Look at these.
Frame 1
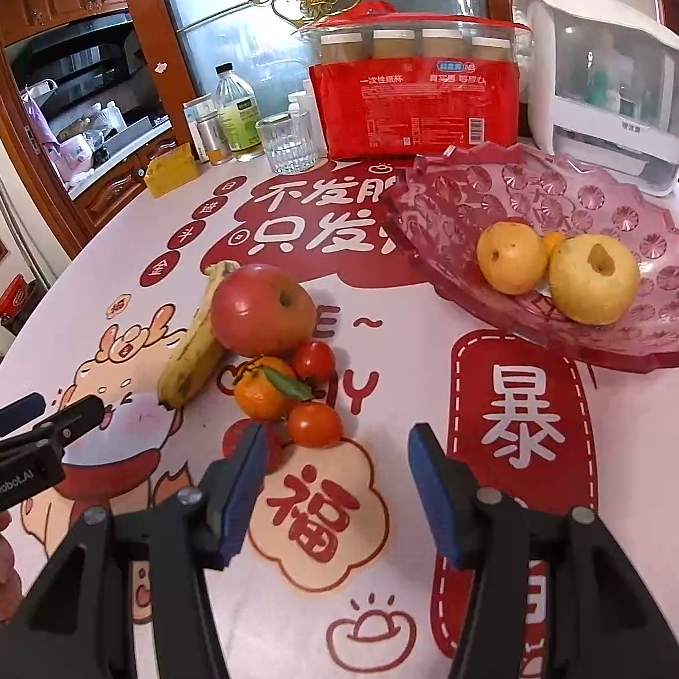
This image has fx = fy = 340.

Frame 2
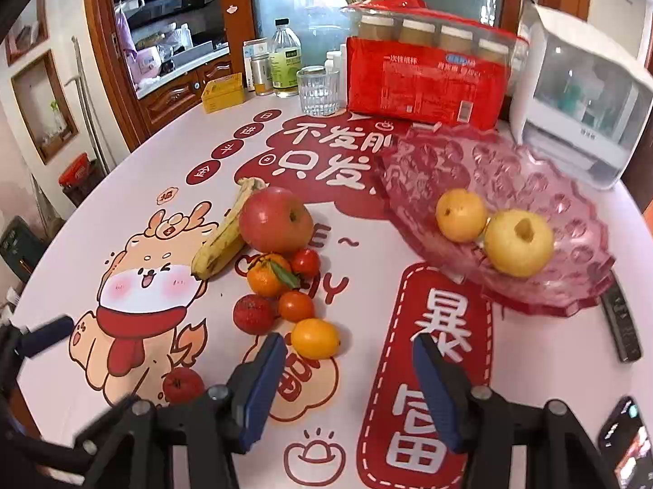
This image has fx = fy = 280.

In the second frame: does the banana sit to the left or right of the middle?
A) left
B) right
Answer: A)
